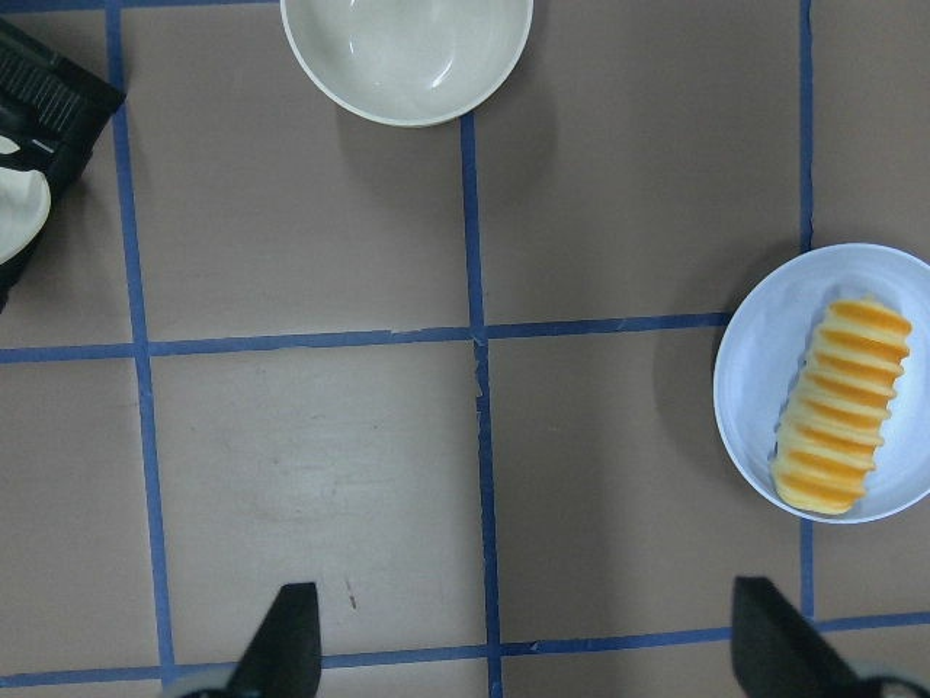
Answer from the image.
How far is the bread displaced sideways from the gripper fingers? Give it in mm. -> Right: 247 millimeters
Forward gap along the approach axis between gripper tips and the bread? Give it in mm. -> Approximately 305 millimeters
